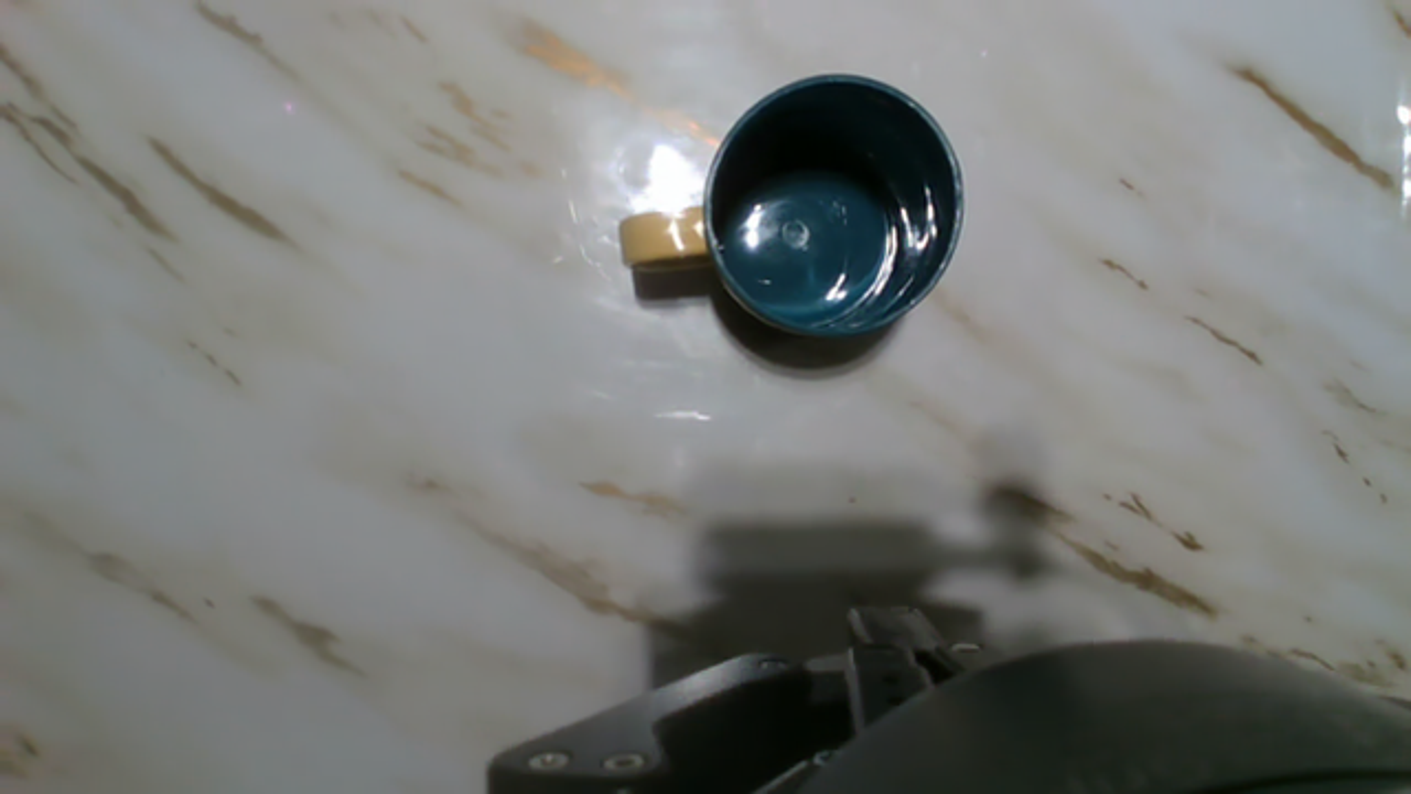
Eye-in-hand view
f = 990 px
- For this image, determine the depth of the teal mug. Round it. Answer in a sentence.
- I'd estimate 16 inches.
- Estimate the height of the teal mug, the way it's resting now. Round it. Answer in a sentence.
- Its top is 4 inches up.
